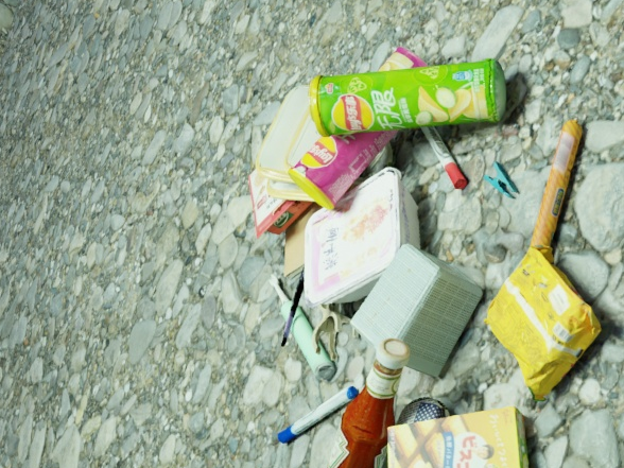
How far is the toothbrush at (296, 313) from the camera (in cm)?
129.2
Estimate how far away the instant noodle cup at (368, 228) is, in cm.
119.2
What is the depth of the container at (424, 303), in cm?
106.8
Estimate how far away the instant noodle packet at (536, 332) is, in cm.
95.7
